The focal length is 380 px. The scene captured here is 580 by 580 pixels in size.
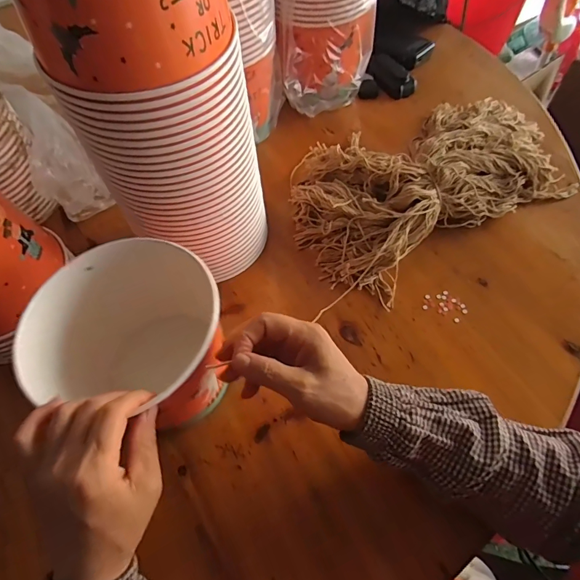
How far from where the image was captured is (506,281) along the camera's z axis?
1.537 feet

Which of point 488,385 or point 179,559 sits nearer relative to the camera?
point 179,559

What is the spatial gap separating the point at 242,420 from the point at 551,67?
982mm

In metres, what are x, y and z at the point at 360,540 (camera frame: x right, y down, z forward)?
(0.064, 0.226, 0.336)

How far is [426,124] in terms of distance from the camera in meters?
0.626

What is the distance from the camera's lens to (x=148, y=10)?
253 mm

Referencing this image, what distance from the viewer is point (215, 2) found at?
28.8 centimetres

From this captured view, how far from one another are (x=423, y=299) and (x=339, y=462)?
0.216 meters

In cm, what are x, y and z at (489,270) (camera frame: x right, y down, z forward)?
(24.8, -2.3, 47.7)

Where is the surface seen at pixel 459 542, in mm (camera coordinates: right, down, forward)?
(148, 222, 326)

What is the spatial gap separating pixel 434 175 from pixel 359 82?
24.8 centimetres

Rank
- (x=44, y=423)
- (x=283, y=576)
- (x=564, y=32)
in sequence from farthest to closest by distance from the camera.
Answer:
1. (x=564, y=32)
2. (x=283, y=576)
3. (x=44, y=423)

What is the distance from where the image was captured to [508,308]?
453 mm

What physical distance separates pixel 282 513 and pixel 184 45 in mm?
393

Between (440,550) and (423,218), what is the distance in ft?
1.164

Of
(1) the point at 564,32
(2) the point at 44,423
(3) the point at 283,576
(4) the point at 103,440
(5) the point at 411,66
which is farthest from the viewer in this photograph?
(1) the point at 564,32

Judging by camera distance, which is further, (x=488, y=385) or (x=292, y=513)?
(x=488, y=385)

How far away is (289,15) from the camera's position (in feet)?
1.745

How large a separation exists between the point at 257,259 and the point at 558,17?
1.517 metres

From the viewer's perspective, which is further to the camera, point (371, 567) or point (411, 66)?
point (411, 66)

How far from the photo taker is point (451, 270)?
0.480 metres

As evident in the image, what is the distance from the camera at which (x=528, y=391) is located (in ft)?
1.317

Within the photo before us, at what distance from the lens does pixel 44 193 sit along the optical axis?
20.71 inches
